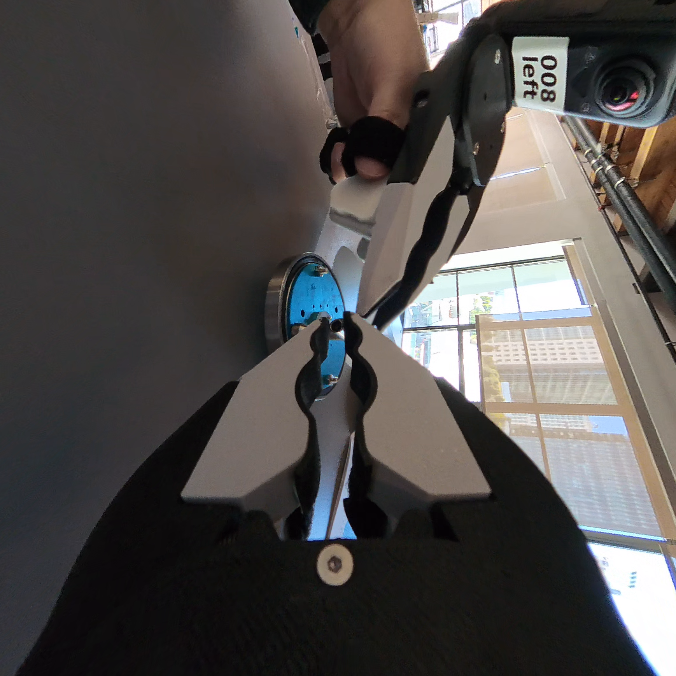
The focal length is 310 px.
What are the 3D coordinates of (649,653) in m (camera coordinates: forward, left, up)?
(2.154, -2.221, -2.247)

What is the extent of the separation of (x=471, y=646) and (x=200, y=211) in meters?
0.171

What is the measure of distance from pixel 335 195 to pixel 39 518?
7.15 inches

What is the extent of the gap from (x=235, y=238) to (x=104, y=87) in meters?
0.073

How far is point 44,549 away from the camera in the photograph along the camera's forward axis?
0.289 feet

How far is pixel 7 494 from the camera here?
8.2 cm

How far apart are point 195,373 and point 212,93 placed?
14.2 centimetres

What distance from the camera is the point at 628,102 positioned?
14.7 cm

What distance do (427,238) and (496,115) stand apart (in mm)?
80

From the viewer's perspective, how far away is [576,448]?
119.73 inches

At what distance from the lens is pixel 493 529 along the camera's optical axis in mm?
57

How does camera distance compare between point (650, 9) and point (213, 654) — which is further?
point (650, 9)

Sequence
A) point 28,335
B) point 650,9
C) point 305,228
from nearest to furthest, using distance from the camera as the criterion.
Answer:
point 28,335 < point 650,9 < point 305,228

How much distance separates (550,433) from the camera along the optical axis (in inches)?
126.41

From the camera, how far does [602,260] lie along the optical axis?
394.1 cm

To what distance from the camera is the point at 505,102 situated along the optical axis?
0.188 m

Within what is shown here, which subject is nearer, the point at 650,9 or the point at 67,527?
the point at 67,527

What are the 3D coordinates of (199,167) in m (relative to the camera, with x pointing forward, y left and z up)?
(0.151, 0.065, 0.081)

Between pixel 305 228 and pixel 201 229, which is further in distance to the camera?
pixel 305 228

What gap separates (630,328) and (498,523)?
4.504 meters

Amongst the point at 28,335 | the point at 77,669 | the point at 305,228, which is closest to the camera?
the point at 77,669

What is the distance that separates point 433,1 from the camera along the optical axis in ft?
13.469

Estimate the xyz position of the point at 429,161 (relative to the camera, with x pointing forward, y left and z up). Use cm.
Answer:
(15.1, -4.4, 8.4)
